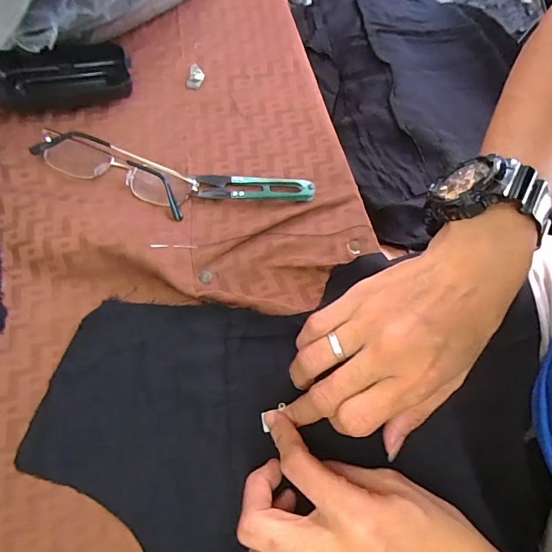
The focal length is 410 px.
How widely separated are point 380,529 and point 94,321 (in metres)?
0.217

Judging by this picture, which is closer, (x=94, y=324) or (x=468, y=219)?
(x=468, y=219)

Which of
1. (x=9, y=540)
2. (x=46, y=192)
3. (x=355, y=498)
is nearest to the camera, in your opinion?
(x=355, y=498)

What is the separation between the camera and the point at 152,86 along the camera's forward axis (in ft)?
1.253

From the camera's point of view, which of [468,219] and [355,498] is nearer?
[355,498]

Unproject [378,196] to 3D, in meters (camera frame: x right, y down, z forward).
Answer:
(0.115, -0.089, 0.465)

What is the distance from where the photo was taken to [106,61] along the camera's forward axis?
37.1 cm

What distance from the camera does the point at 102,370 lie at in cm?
27.7

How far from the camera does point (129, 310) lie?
295mm

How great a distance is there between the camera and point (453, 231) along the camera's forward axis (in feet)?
0.824

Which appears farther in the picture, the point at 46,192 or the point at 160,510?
the point at 46,192

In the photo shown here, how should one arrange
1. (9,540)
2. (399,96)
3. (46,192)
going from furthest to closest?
1. (399,96)
2. (46,192)
3. (9,540)

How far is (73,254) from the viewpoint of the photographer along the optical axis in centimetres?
29.9

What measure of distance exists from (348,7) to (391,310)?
0.518 metres

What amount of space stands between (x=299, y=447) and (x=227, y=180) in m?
0.215

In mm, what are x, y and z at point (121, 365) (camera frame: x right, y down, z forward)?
(-104, 60, 280)

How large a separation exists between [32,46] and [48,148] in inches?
2.84

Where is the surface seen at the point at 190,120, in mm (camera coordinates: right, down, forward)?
(-76, -139, 370)

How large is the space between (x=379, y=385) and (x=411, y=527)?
0.070m

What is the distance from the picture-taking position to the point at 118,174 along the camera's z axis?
0.344 metres

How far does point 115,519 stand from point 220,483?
2.55 inches

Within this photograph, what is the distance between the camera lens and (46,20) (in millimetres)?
300

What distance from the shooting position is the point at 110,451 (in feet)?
0.852
